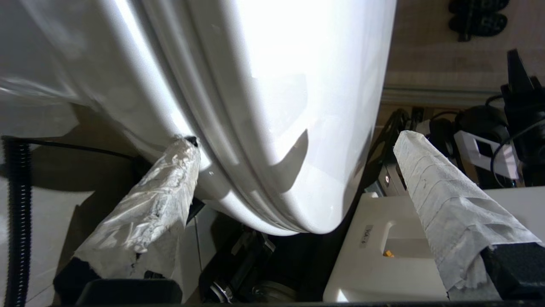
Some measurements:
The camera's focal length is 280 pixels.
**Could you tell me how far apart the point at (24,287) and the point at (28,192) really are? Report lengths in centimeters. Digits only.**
14

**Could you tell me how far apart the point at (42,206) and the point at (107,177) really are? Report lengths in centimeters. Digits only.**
11

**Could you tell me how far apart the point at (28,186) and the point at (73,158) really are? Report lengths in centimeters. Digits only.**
8

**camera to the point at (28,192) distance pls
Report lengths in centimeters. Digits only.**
40

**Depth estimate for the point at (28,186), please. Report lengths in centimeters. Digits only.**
40

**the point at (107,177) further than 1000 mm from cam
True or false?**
False.

